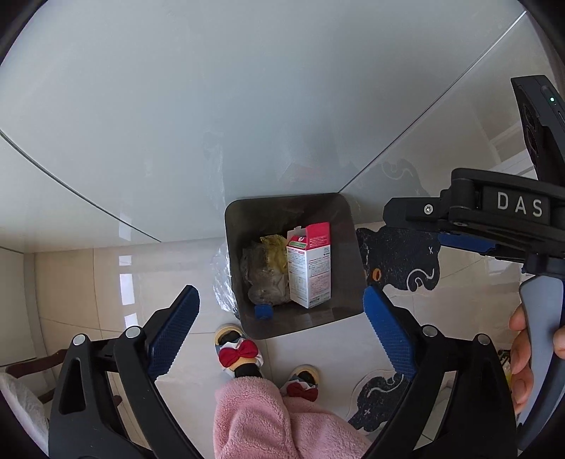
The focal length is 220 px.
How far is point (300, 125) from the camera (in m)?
0.166
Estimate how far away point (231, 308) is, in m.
0.400
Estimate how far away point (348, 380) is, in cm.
61.3
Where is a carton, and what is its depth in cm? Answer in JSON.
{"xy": [311, 265], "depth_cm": 36.6}
